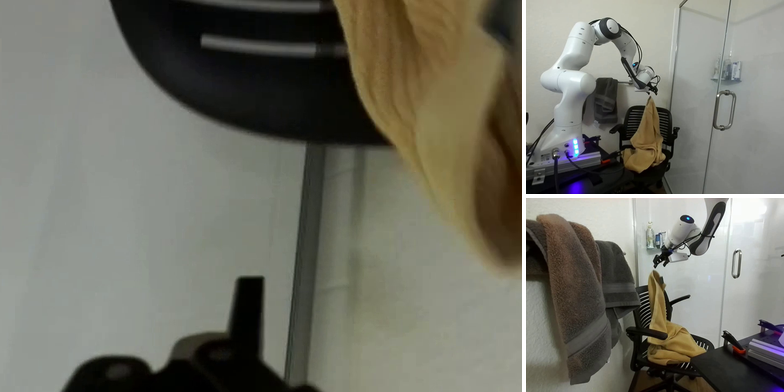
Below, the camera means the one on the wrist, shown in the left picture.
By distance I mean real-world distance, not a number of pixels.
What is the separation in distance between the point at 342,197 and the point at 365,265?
0.076 meters

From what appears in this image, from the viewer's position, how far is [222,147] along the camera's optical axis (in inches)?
28.76

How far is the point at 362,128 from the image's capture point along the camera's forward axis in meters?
0.360

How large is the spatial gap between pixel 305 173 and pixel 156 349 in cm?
26.9

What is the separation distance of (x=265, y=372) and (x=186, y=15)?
317mm

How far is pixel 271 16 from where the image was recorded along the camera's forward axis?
38.4cm

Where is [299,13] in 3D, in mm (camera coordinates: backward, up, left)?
(-381, 111, -24)

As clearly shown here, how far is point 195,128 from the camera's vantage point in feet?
2.598

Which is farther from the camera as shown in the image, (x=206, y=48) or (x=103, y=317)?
(x=103, y=317)

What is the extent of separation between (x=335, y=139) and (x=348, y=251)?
0.185 m

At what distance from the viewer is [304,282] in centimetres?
55.6

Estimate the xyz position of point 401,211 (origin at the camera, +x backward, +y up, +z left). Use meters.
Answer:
(-0.500, -0.012, -0.117)

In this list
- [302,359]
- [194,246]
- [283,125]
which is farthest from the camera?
[194,246]

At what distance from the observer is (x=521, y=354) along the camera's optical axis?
0.386 metres

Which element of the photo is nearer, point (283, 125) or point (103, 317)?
point (283, 125)

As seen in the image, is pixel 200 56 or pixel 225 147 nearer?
pixel 200 56

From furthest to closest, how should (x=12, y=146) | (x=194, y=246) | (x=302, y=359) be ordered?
(x=12, y=146), (x=194, y=246), (x=302, y=359)

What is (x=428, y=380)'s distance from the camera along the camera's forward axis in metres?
0.429

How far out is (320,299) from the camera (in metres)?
0.535

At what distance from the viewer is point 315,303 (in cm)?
53.7

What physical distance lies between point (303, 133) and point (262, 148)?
0.303m

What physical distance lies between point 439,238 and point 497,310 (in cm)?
7.6

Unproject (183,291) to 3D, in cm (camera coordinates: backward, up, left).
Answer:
(-69.1, -10.9, 8.6)
